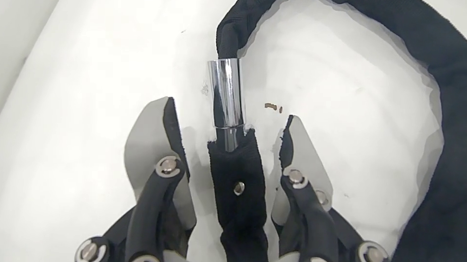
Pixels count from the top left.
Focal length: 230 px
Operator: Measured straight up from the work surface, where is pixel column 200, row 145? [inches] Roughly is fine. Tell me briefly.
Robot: Its height is 0 inches.
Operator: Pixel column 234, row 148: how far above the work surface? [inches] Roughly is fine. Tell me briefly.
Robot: Its height is 1 inch.
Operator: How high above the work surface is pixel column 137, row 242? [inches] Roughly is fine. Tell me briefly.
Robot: It's 3 inches up.
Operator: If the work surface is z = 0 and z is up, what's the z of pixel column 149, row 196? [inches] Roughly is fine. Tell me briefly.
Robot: Its height is 3 inches.
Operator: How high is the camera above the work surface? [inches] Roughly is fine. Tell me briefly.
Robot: The camera is at 6 inches.
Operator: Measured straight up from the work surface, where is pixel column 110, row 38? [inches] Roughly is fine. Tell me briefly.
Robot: Its height is 0 inches.
